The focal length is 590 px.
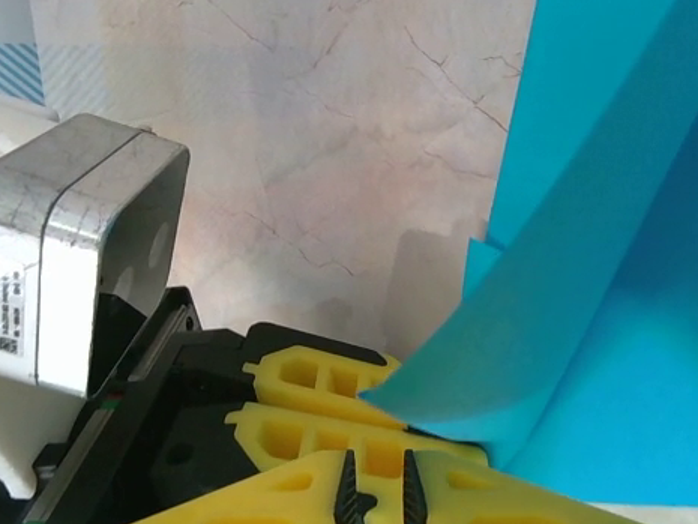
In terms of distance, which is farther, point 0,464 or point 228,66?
point 228,66

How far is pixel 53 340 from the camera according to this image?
0.334ft

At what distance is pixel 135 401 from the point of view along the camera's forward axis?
5.48 inches

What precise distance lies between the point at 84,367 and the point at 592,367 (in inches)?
3.94

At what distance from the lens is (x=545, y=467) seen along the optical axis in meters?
0.141

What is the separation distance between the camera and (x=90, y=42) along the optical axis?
0.390 metres

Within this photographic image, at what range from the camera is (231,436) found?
13.3 centimetres

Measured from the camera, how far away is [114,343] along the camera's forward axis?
119 millimetres

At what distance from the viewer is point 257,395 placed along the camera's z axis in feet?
0.486

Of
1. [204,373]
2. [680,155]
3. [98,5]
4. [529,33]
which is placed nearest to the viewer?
[680,155]

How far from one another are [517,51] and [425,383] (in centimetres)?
7.3

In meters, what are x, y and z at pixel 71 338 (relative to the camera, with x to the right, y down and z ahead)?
(-0.047, 0.013, 0.101)

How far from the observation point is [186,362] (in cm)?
15.1

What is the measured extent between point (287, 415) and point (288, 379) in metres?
0.018

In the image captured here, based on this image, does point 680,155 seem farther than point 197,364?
No

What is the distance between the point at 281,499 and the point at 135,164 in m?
0.067

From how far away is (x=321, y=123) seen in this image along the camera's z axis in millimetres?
191

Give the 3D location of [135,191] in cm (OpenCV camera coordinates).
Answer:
(-3.6, -1.2, 10.2)

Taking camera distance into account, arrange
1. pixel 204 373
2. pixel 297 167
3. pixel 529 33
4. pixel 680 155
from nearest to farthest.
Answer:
pixel 680 155, pixel 529 33, pixel 204 373, pixel 297 167

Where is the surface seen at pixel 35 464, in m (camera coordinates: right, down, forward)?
(-0.067, 0.043, 0.128)

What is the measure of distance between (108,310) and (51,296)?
12 mm

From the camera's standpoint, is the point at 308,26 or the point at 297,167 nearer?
the point at 308,26

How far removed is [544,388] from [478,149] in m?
0.057
